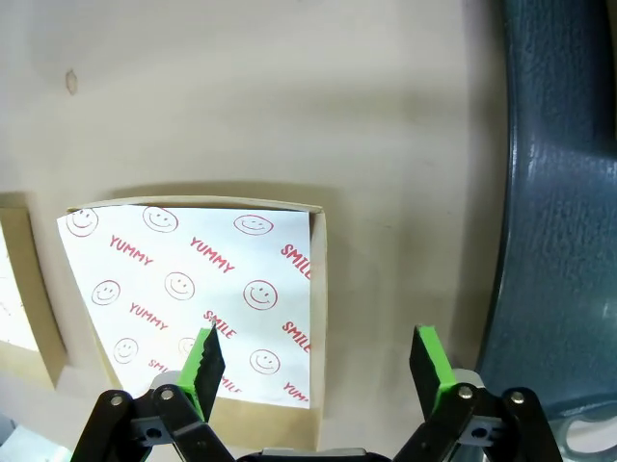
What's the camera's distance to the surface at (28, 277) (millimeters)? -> 185 mm
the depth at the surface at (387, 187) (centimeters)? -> 15.5 cm
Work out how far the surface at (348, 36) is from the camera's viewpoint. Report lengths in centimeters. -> 13.6 cm
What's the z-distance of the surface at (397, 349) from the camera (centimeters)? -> 18.1 cm
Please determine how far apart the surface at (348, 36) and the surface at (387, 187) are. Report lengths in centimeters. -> 7.1 cm
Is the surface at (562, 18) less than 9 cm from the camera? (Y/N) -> N
